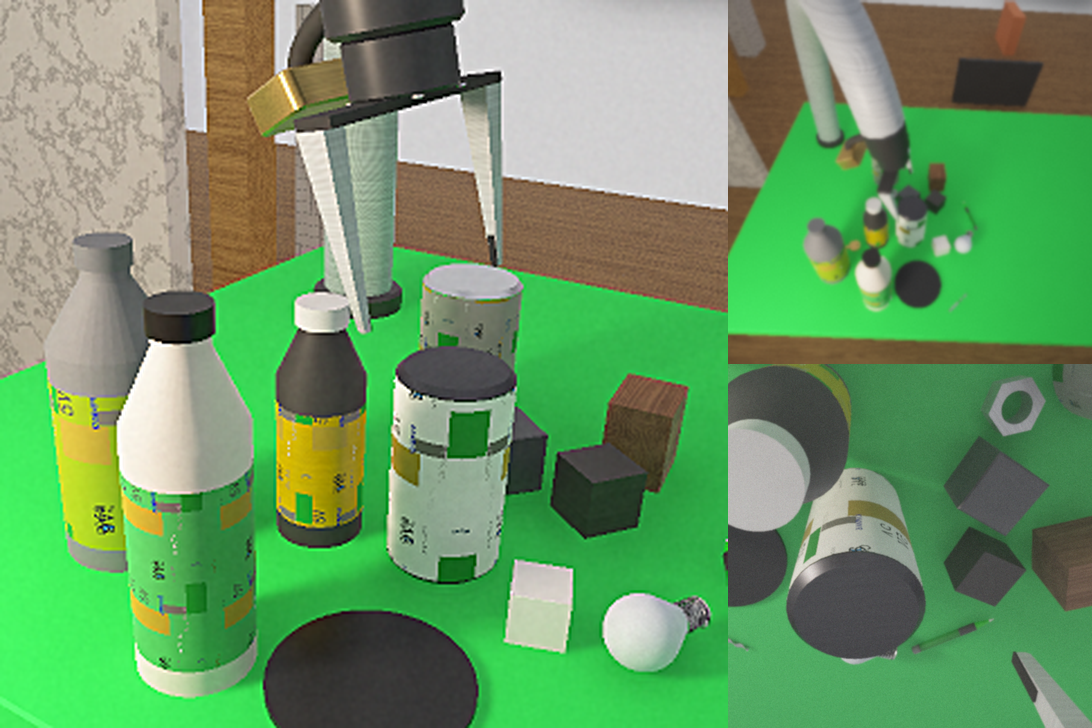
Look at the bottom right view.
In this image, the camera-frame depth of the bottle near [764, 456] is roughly 8.7 cm.
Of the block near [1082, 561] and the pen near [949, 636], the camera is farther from the pen.
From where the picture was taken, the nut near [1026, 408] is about 22.8 cm away.
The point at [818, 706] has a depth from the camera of 37.7 cm.
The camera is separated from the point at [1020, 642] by 36.4 cm.
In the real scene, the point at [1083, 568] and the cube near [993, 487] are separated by 9.2 cm, point to point.
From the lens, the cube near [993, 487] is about 21.7 cm away.
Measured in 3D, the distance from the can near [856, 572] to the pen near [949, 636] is 21.8 cm.
